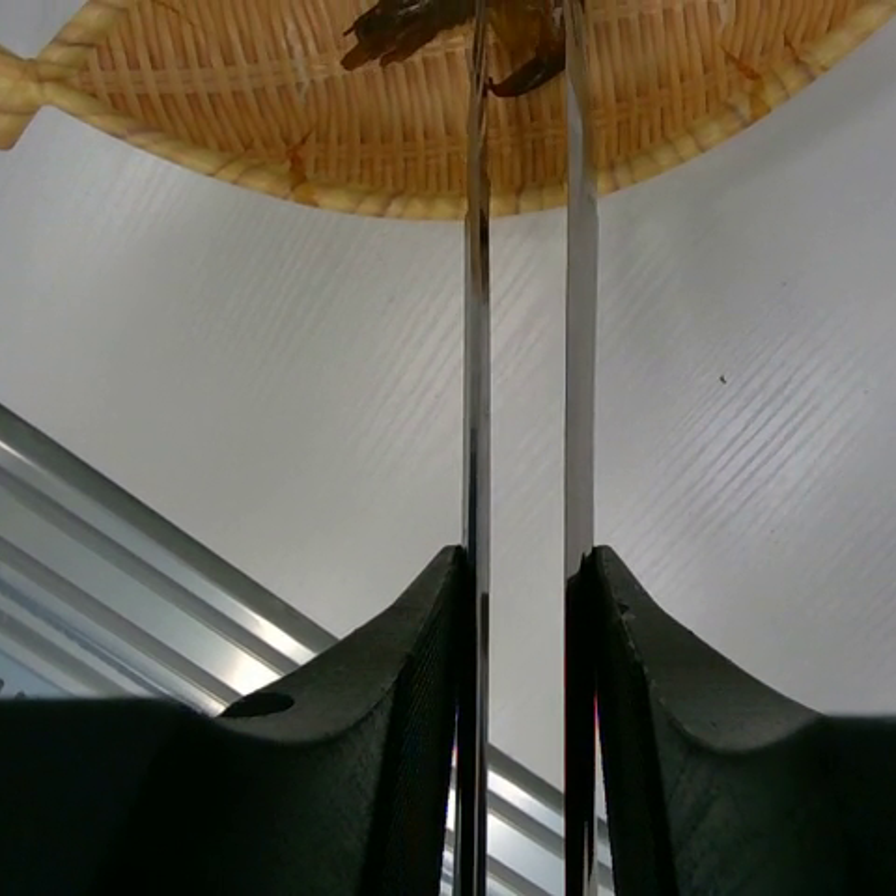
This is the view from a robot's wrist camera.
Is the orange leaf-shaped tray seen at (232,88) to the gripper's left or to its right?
Left.
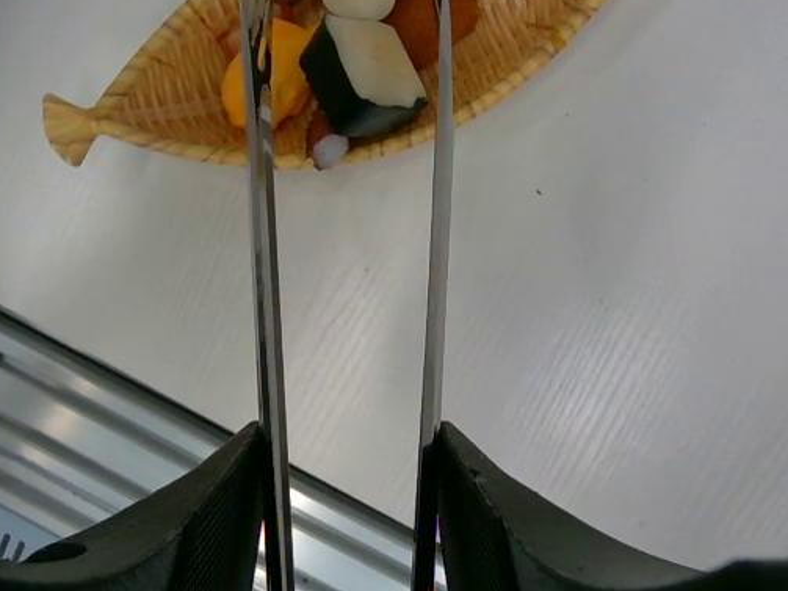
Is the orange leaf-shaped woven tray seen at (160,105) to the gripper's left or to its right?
Left.
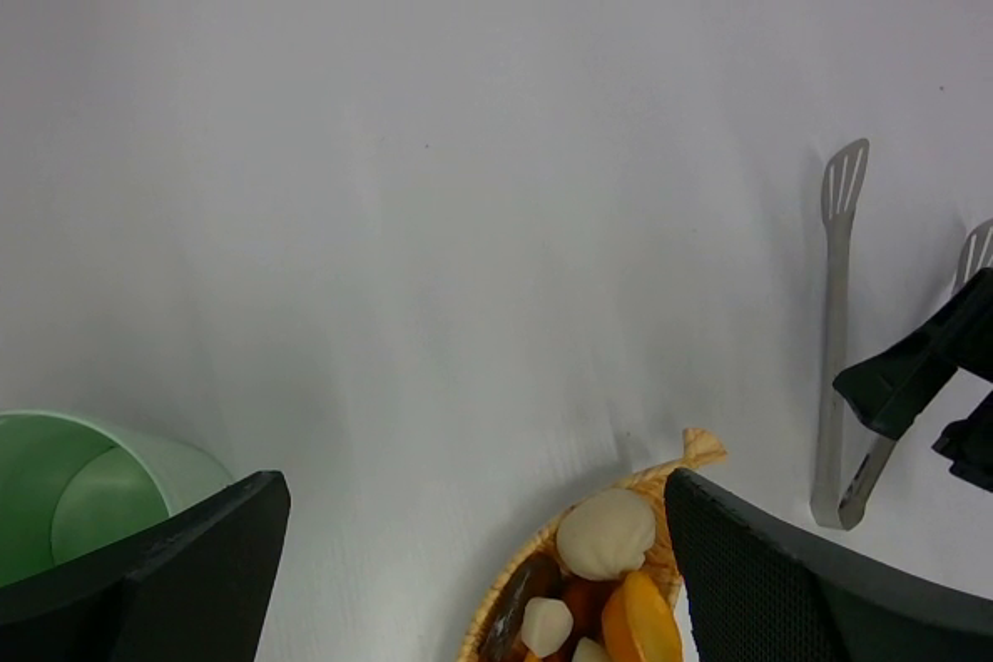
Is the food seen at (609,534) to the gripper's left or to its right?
Right.
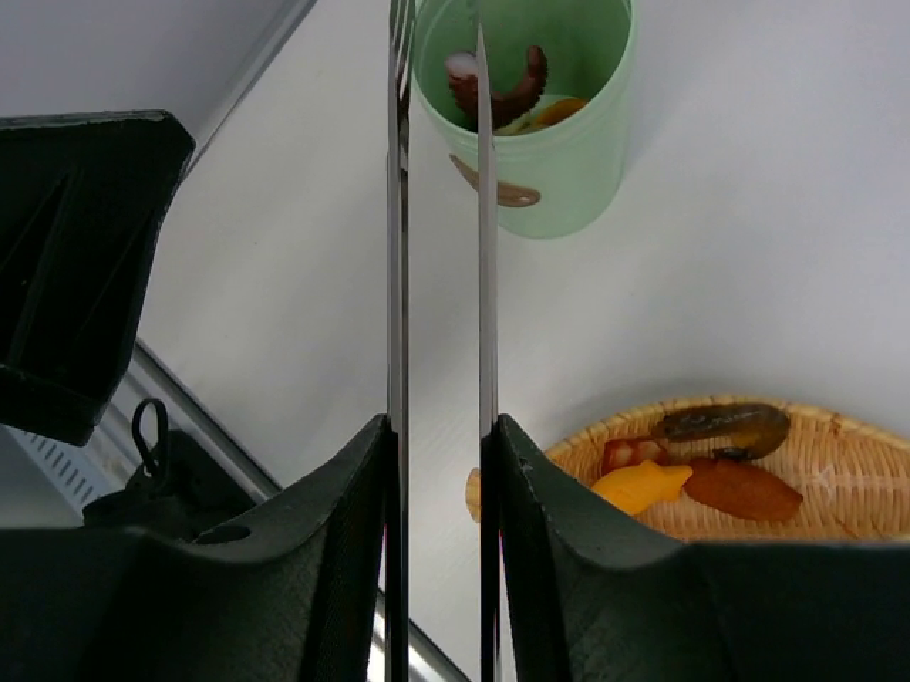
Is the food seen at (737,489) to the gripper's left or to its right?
Right.
